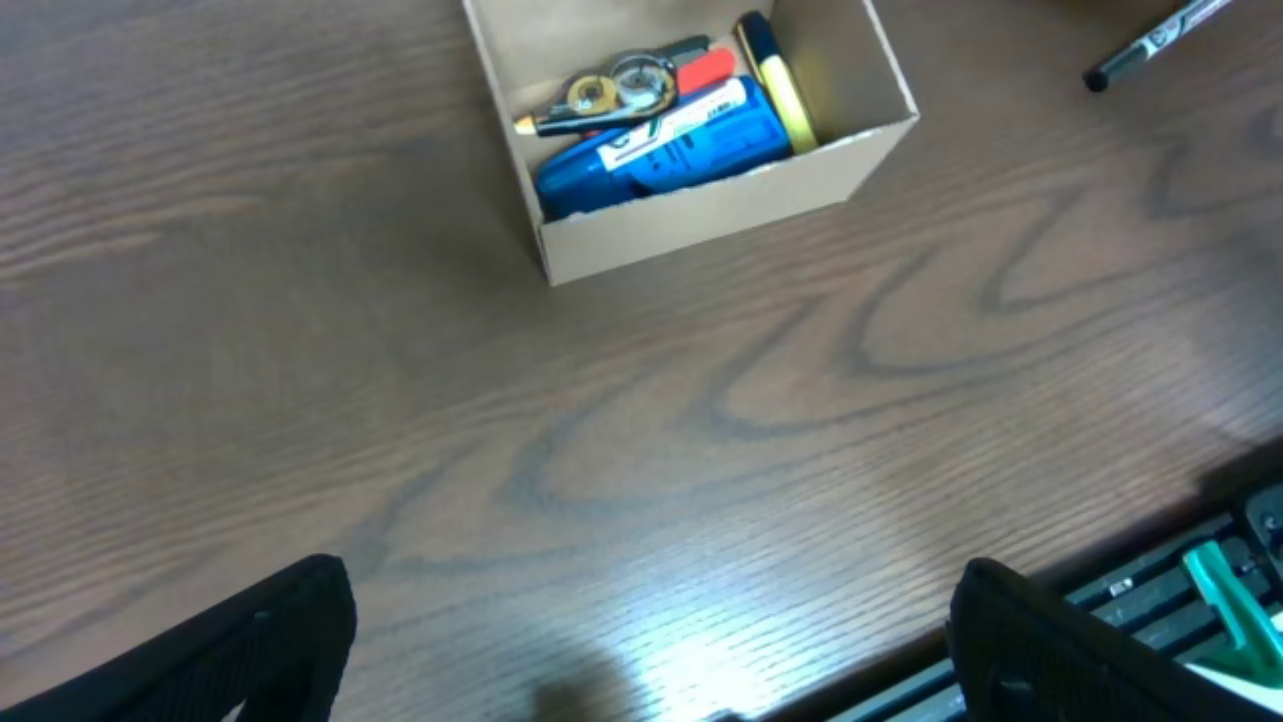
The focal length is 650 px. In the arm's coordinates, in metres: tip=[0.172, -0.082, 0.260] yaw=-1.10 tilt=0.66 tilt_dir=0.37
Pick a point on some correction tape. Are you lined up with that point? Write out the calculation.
Correction tape: at (616, 93)
Spot straight below the gripper: (605, 519)
Offset right in the picture ≈ 0.001 m
Offset up in the picture ≈ 0.237 m
Picture right, in the arm's axes = (cos(yaw), sin(yaw)) = (cos(-1.10), sin(-1.10)) = (0.454, -0.891)
Picture up, in the arm's axes = (-sin(yaw), cos(yaw)) = (0.891, 0.454)
Move = offset right · picture right + offset up · picture up = 0.001 · (0.454, -0.891) + 0.237 · (0.891, 0.454) = (0.212, 0.107) m
Goal = tip + move = (0.172, -0.082) + (0.212, 0.107) = (0.384, 0.025) m
Length of the move = √(0.212² + 0.107²) = 0.237 m
Lined up (within 0.02 m)? 0.237 ≥ 0.02, so no
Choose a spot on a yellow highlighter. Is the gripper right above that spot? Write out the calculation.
Yellow highlighter: at (754, 33)
Spot straight below the gripper: (605, 519)
Offset right in the picture ≈ 0.085 m
Offset up in the picture ≈ 0.293 m
Picture right, in the arm's axes = (cos(yaw), sin(yaw)) = (cos(-1.10), sin(-1.10)) = (0.454, -0.891)
Picture up, in the arm's axes = (-sin(yaw), cos(yaw)) = (0.891, 0.454)
Move = offset right · picture right + offset up · picture up = 0.085 · (0.454, -0.891) + 0.293 · (0.891, 0.454) = (0.300, 0.057) m
Goal = tip + move = (0.172, -0.082) + (0.300, 0.057) = (0.472, -0.025) m
Length of the move = √(0.300² + 0.057²) = 0.305 m
Lined up (within 0.02 m)? 0.305 ≥ 0.02, so no
